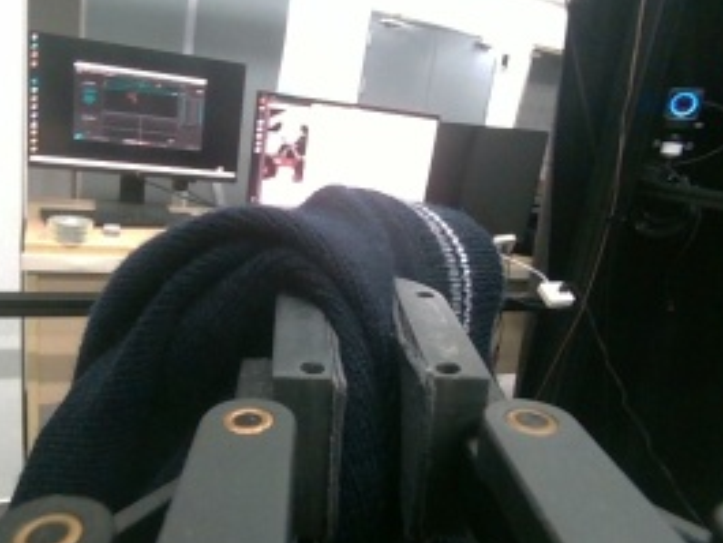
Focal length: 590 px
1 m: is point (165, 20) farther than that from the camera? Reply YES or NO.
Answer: YES.
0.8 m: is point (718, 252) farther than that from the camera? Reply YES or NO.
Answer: YES.
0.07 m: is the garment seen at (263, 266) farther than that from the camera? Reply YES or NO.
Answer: YES.
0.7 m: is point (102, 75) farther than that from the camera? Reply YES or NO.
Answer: YES.
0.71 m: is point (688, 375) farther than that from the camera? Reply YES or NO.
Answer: YES.
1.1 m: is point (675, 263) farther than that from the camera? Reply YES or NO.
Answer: YES.
